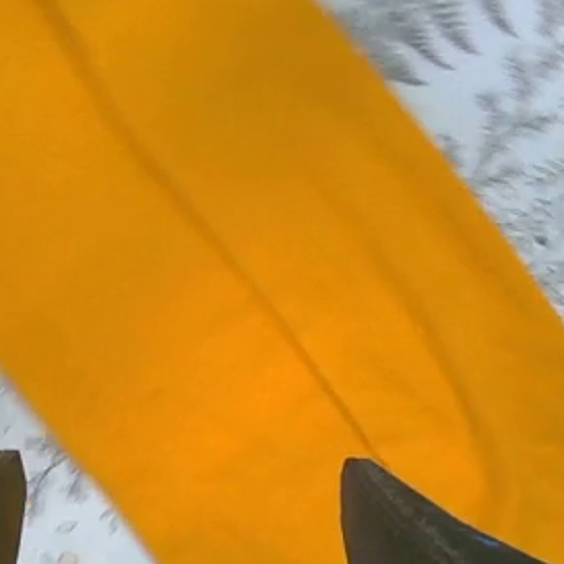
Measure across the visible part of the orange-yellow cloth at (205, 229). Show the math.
Physical span ≈ 19.6 cm
Endpoints: (18, 386), (381, 83)
Span in pixels = √((381 − 18)² + (386 − 83)²) = 473 px
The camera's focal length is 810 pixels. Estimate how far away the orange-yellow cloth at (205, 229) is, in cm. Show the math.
Distance from the camera = focal length × physical span / span in pixels = 810 × 19.6 / 473 = 33.6 cm
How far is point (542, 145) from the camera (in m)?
0.34
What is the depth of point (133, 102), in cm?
33.3
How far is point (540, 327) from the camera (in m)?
0.33
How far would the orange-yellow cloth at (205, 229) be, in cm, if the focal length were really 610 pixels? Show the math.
Distance from the camera = focal length × physical span / span in pixels = 610 × 19.6 / 473 = 25.3 cm
